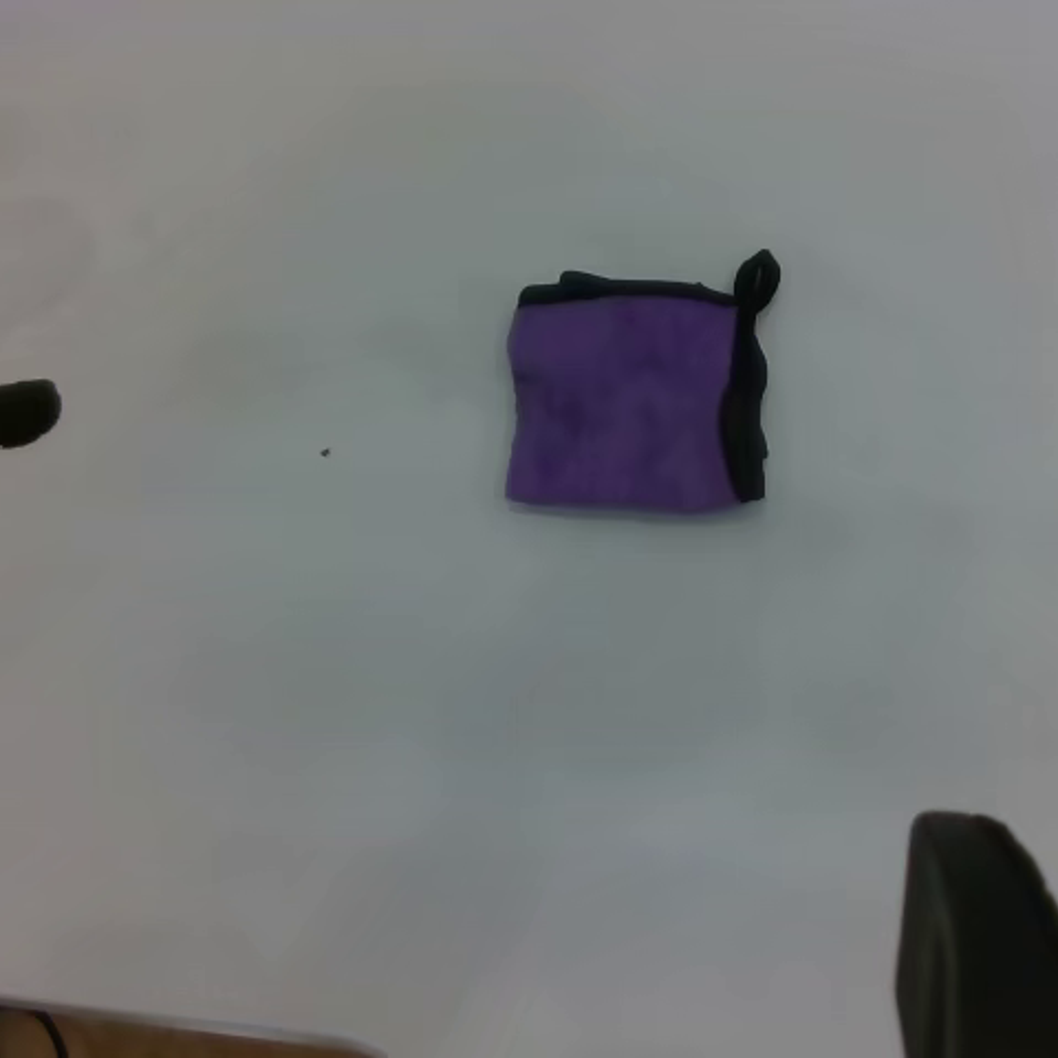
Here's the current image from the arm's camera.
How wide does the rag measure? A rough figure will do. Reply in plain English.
Width-wise, the rag comes in at 0.11 m.

